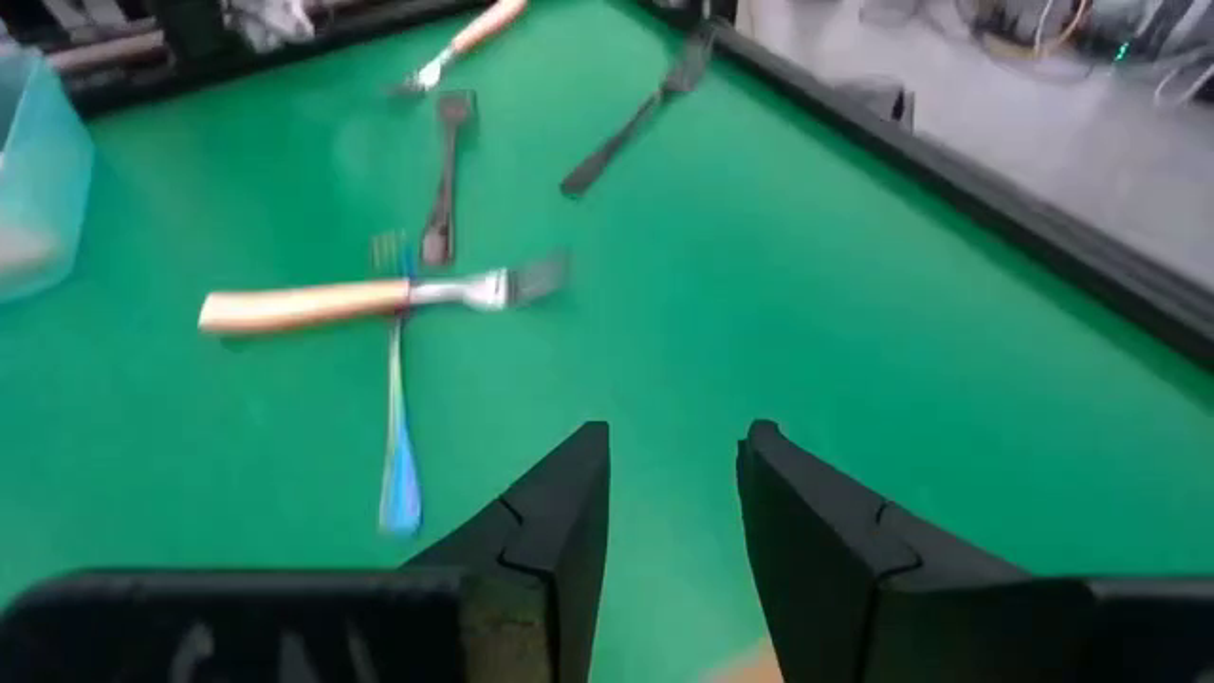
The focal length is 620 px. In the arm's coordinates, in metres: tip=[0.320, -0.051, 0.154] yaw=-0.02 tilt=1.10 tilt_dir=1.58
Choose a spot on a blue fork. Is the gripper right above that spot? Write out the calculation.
Blue fork: pixel (395, 427)
Spot straight below the gripper: (670, 678)
Offset right in the image ~ -0.125 m
Offset up in the image ~ 0.110 m
Image right, in the arm's axes = (cos(yaw), sin(yaw)) = (cos(-0.02), sin(-0.02)) = (1.000, -0.020)
Image up, in the arm's axes = (-sin(yaw), cos(yaw)) = (0.020, 1.000)
Move = offset right * image right + offset up * image up = -0.125 * (1.000, -0.020) + 0.110 * (0.020, 1.000) = (-0.123, 0.113) m
Target = tip + move = (0.320, -0.051) + (-0.123, 0.113) = (0.197, 0.062) m
Distance to move = sqrt((-0.123)**2 + 0.113**2) = 0.167 m
Lined up (within 0.02 m)? 0.167 >= 0.02, so no
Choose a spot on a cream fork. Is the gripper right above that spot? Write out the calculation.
Cream fork: pixel (325, 300)
Spot straight below the gripper: (670, 678)
Offset right in the image ~ -0.180 m
Offset up in the image ~ 0.185 m
Image right, in the arm's axes = (cos(yaw), sin(yaw)) = (cos(-0.02), sin(-0.02)) = (1.000, -0.020)
Image up, in the arm's axes = (-sin(yaw), cos(yaw)) = (0.020, 1.000)
Move = offset right * image right + offset up * image up = -0.180 * (1.000, -0.020) + 0.185 * (0.020, 1.000) = (-0.176, 0.189) m
Target = tip + move = (0.320, -0.051) + (-0.176, 0.189) = (0.144, 0.138) m
Distance to move = sqrt((-0.176)**2 + 0.189**2) = 0.258 m
Lined up (within 0.02 m)? 0.258 >= 0.02, so no
